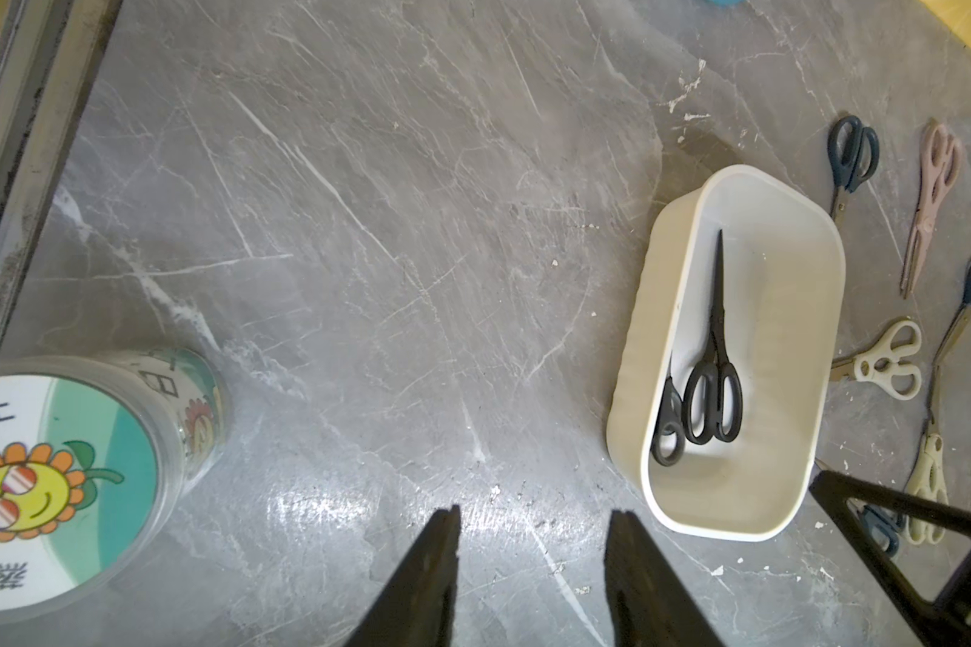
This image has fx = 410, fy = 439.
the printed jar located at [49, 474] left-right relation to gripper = left
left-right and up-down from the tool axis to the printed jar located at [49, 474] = left 6.5 inches, down 1.0 inches
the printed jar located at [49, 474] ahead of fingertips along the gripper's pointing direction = 1.5 inches
